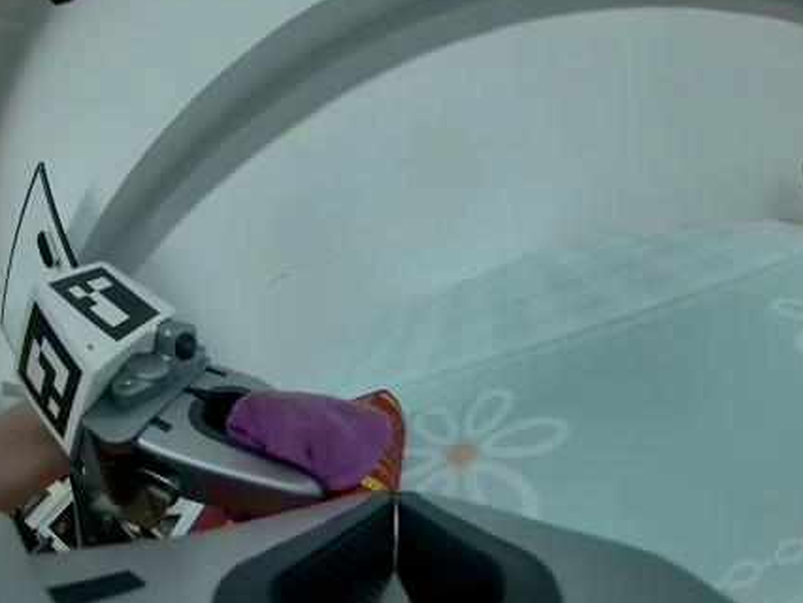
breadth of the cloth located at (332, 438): 4 centimetres.
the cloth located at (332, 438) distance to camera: 15 centimetres.
